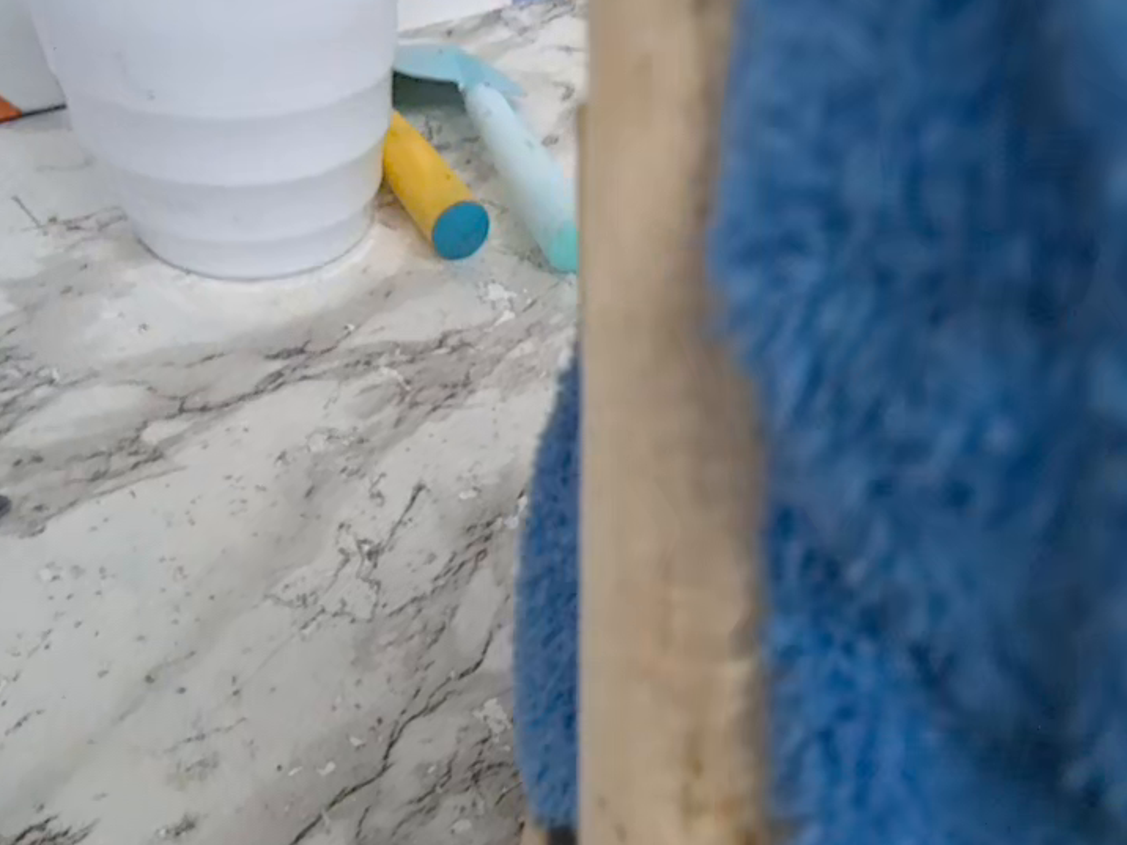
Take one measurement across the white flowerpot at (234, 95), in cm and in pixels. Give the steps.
Physical span: about 10.4 cm
Opposite edges: (68, 106), (390, 85)
Span in the image = sqrt((390 - 68)^2 + (106 - 85)^2) = 323 px
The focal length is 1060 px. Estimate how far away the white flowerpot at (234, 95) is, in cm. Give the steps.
Distance from the camera = focal length * physical span / span in the image = 1060 * 10.4 / 323 = 34.1 cm
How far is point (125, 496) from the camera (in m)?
0.325
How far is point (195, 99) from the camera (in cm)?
33.8
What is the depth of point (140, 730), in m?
0.273
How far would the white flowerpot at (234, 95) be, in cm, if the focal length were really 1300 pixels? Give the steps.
Distance from the camera = focal length * physical span / span in the image = 1300 * 10.4 / 323 = 41.9 cm
